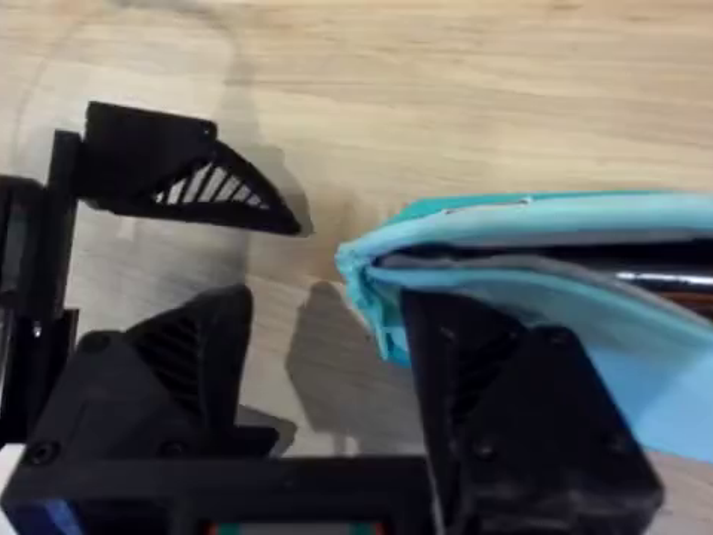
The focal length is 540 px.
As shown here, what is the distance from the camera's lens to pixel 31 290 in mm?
190

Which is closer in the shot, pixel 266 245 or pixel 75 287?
pixel 266 245

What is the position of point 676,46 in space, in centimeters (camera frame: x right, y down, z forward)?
(13.3, -9.2, 23.3)

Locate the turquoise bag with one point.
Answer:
(612, 349)

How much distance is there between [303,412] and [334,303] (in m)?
0.06

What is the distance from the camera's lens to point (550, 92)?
24.7 cm

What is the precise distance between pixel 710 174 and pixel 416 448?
0.554 ft

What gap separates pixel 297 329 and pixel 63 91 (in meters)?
0.23

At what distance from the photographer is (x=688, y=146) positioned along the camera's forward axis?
22.9 centimetres

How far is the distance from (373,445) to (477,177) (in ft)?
0.45

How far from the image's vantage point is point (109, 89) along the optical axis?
329mm

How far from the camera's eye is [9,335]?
0.618 ft

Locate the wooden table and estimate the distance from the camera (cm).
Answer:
[465, 89], 25.9 cm

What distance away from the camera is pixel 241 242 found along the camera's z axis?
0.958 ft

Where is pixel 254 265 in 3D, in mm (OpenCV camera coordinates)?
(-55, -1, 289)

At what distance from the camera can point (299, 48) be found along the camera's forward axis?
289 millimetres

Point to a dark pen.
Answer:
[710,280]

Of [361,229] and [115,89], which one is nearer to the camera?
[361,229]

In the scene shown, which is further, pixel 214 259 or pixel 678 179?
pixel 214 259

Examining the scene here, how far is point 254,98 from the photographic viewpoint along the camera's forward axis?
0.29m
